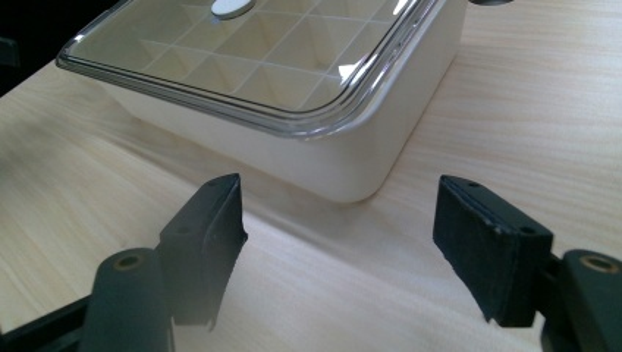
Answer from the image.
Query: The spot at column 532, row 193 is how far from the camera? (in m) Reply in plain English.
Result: From the lens, the spot at column 532, row 193 is about 0.179m away.
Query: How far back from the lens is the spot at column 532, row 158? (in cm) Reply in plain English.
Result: The distance between the lens and the spot at column 532, row 158 is 19.1cm.
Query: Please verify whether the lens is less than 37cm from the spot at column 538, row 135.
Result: Yep.
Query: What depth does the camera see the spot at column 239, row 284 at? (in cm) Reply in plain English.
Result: In camera coordinates, the spot at column 239, row 284 has a depth of 19.3cm.
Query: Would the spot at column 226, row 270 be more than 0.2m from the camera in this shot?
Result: Nope.
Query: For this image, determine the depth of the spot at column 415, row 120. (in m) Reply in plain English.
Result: The spot at column 415, row 120 lies at roughly 0.221m from the camera.
